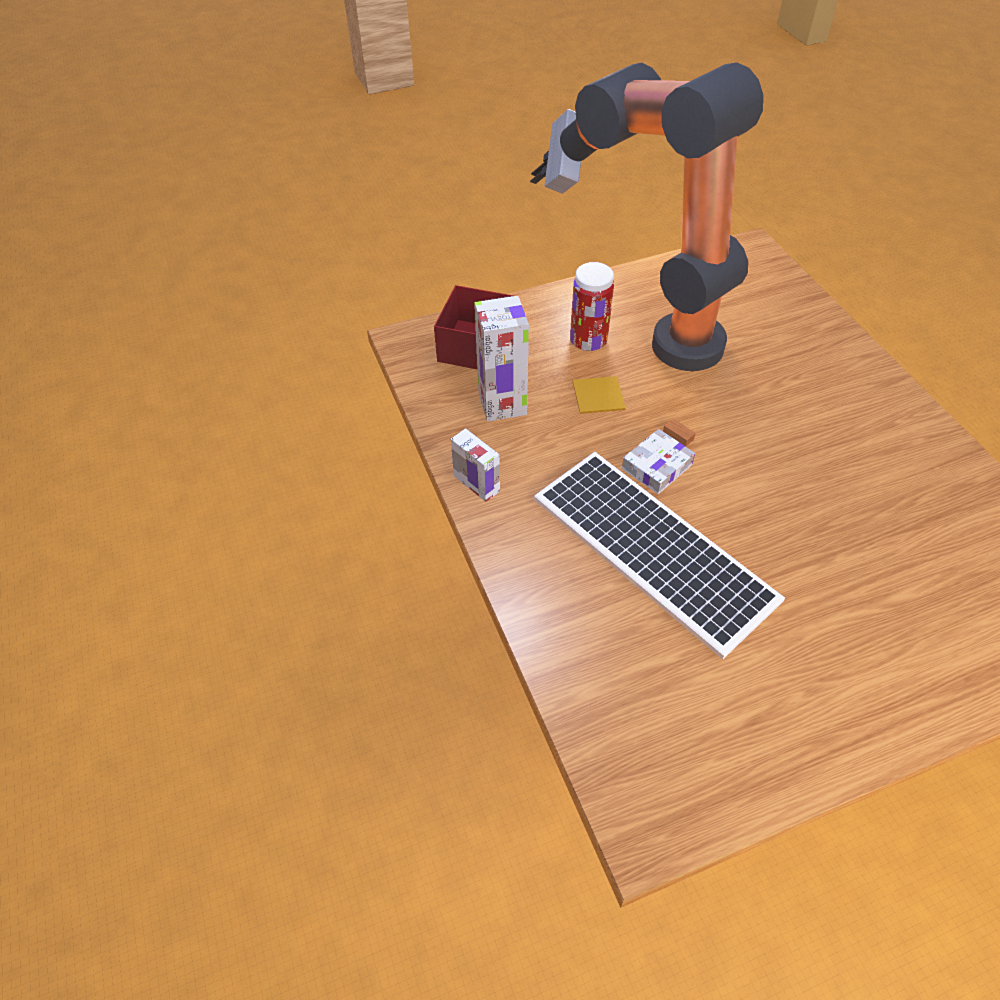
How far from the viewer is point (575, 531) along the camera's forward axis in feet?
3.972

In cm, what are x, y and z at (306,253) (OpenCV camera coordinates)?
(-61.2, -78.0, 264.9)

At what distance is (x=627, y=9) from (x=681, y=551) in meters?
3.426

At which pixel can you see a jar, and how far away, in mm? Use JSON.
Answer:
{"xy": [591, 306], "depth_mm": 1379}

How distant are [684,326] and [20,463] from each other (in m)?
1.698

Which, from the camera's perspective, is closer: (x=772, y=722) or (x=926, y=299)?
(x=772, y=722)

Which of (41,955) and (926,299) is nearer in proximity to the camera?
(41,955)

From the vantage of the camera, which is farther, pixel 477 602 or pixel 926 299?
pixel 926 299

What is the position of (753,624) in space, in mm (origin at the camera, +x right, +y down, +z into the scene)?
(336, 165, 1109)

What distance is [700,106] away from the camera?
3.651 ft

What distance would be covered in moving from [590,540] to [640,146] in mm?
2291

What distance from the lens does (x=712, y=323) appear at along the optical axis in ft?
4.550

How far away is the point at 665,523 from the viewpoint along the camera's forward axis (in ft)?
3.980

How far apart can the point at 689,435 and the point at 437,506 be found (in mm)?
843

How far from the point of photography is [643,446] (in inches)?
50.63

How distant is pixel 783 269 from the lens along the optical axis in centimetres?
159.7

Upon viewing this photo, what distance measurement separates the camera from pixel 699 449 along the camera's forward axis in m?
1.319

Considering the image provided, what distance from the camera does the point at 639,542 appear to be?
3.902ft
